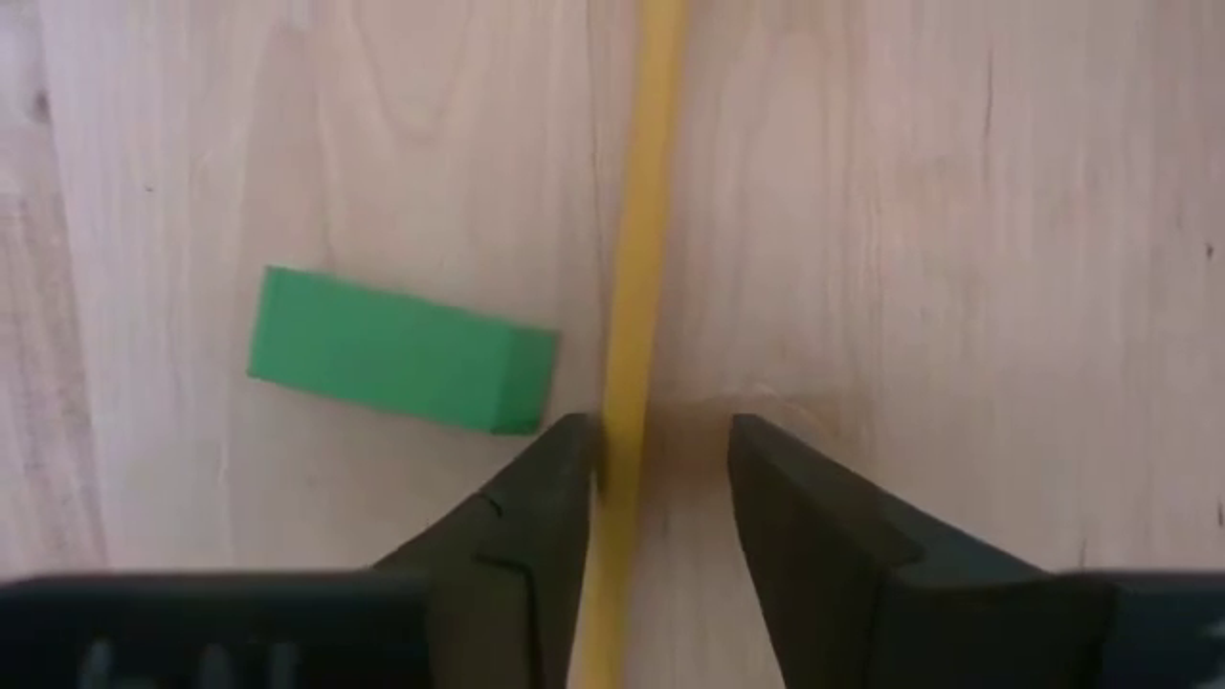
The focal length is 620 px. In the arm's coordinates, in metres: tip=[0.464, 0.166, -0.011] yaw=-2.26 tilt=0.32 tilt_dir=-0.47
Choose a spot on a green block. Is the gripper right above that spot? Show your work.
Green block: pixel (385, 351)
Spot straight below the gripper: (670, 444)
Error right in the image ≈ -0.044 m
Error up in the image ≈ 0.018 m
Image right, in the arm's axes = (cos(yaw), sin(yaw)) = (cos(-2.26), sin(-2.26)) = (-0.636, -0.772)
Image up, in the arm's axes = (-sin(yaw), cos(yaw)) = (0.772, -0.636)
Move = error right * image right + error up * image up = -0.044 * (-0.636, -0.772) + 0.018 * (0.772, -0.636) = (0.042, 0.023) m
New position = tip + move = (0.464, 0.166) + (0.042, 0.023) = (0.506, 0.189) m
Length of the move = sqrt(0.042^2 + 0.023^2) = 0.048 m
Lined up (within 0.02 m)? 0.048 >= 0.02, so no
